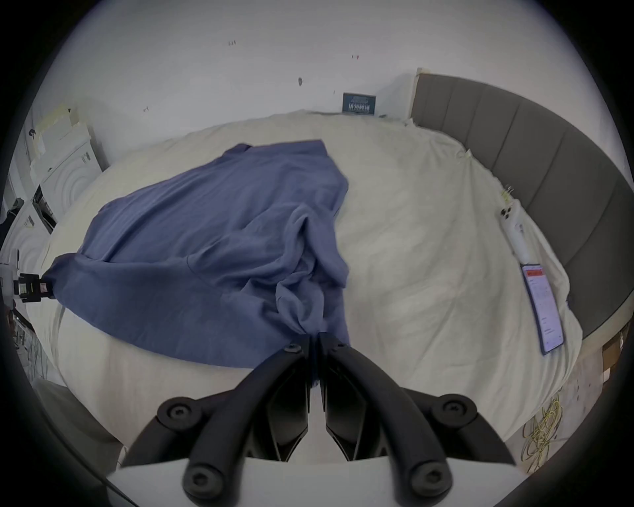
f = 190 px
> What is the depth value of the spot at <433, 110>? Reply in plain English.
That's 0.528 m.
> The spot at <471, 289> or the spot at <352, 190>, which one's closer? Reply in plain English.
It looks like the spot at <471, 289> is nearer.
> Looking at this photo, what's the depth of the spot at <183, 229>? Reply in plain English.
Roughly 0.232 m from the viewpoint.
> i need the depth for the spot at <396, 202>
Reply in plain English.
Roughly 0.277 m from the viewpoint.
